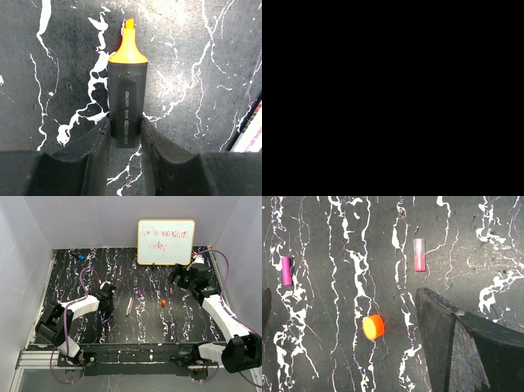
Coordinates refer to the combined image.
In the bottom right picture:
Question: For alignment with the orange cap at (373, 327), would you move the gripper left or right?
Answer: right

Question: Does the magenta cap at (286, 271) appear on the left or right relative to the tool tip?
Answer: left

Question: I'd like the distance from the camera to the magenta cap at (286, 271). In cm, please. Number only.
Answer: 37.6

Question: How far away from the viewer does the orange cap at (373, 327) sit in cm? Number only.
Answer: 29.6

